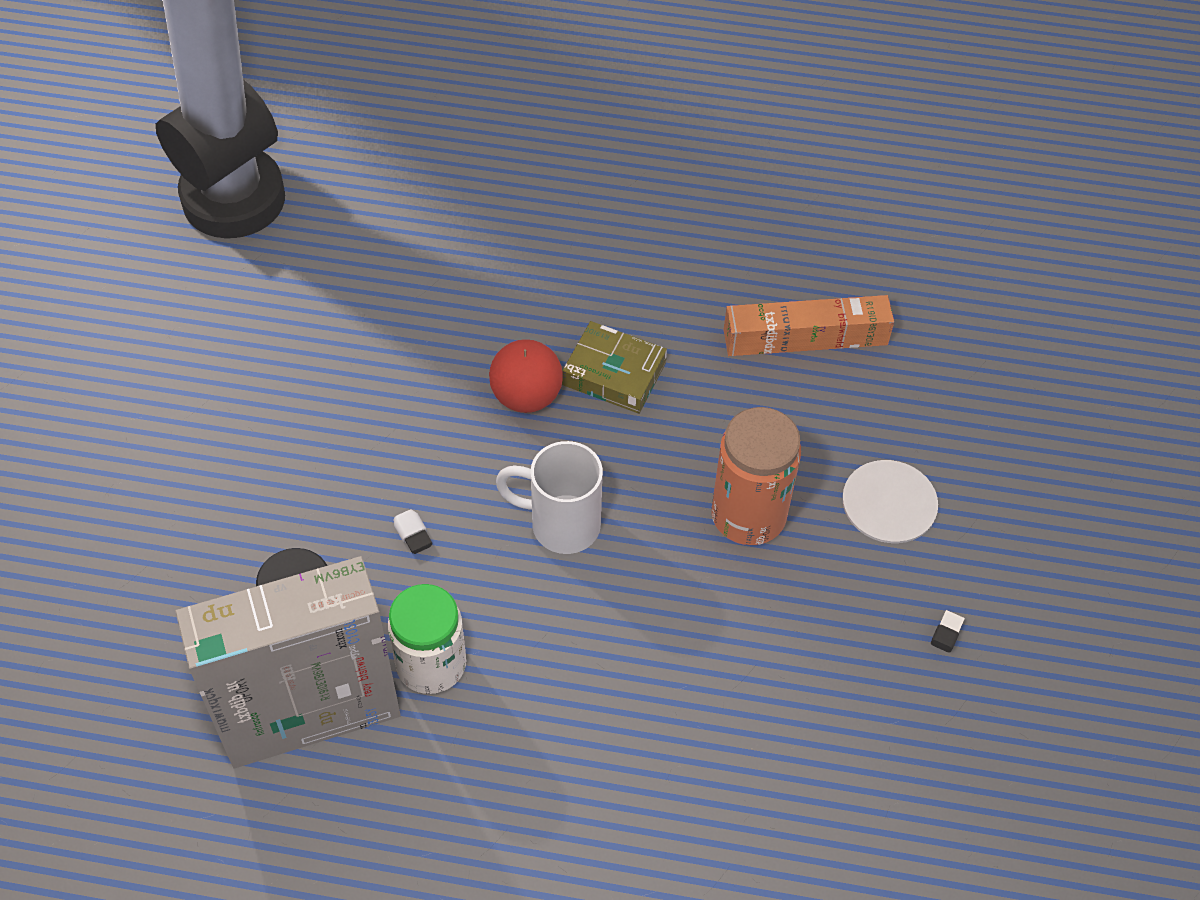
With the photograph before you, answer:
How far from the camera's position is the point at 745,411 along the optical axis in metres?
1.565

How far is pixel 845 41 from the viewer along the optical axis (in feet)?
6.703

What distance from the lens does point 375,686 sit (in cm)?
147.5

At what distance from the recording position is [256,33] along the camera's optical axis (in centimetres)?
203.2

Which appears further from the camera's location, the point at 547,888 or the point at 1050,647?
the point at 1050,647

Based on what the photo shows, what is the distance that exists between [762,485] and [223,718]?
532 mm

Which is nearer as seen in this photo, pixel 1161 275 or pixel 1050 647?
pixel 1050 647

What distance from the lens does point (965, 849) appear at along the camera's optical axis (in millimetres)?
1485

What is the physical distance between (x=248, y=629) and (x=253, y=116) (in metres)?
0.657

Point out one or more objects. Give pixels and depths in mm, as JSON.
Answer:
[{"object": "box", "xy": [614, 367], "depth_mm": 1733}, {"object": "jar", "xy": [756, 475], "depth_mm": 1544}]

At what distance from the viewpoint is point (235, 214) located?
5.999 ft

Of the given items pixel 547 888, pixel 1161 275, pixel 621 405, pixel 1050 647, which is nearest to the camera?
pixel 547 888

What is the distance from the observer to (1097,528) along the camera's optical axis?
167.0 centimetres

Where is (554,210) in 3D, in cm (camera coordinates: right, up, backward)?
(-5.2, 27.4, -188.6)

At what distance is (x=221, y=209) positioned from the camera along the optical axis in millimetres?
1832

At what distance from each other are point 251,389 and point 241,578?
227 millimetres

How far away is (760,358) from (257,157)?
0.616 m

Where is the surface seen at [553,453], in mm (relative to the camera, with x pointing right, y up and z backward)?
(-45, -3, -1604)
